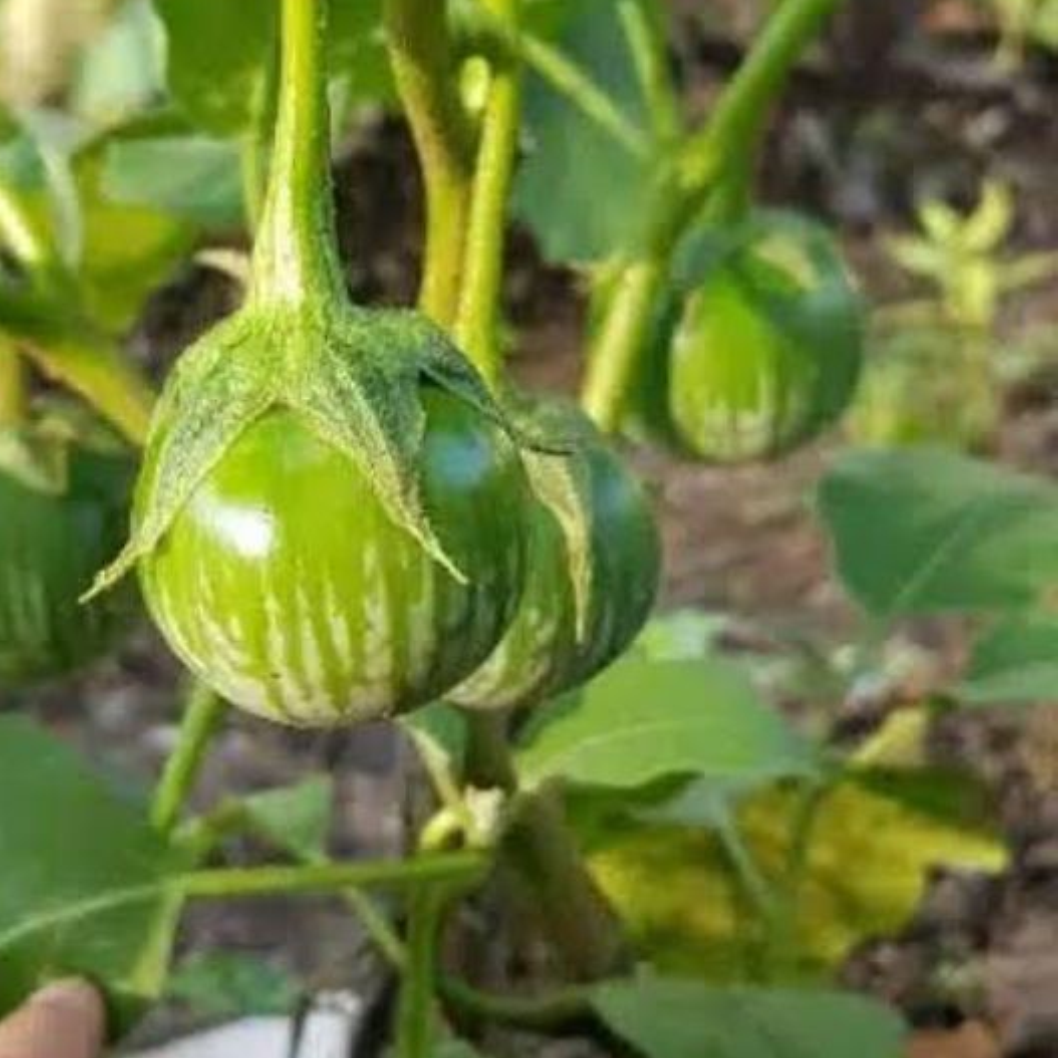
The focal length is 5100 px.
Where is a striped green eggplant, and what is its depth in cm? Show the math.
Pixel: (342, 571)
Opposite edges: (153, 615), (526, 522)
Span in the image = √((526 - 153)² + (615 - 522)²) = 384 px
Actual span ≈ 4.4 cm
Distance from the camera = focal length × actual span / span in the image = 5100 × 4.4 / 384 = 58.4 cm
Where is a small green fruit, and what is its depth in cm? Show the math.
Pixel: (575, 569)
Opposite edges: (543, 697), (599, 432)
Span in the image = √((599 - 543)² + (697 - 432)²) = 271 px
Actual span ≈ 3.6 cm
Distance from the camera = focal length × actual span / span in the image = 5100 × 3.6 / 271 = 67.7 cm
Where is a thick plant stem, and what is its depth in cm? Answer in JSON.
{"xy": [304, 51], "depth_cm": 56.9}
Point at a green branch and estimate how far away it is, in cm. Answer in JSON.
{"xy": [504, 79], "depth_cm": 67.1}
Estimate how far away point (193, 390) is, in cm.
58.8
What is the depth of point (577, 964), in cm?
83.2
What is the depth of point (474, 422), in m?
0.593
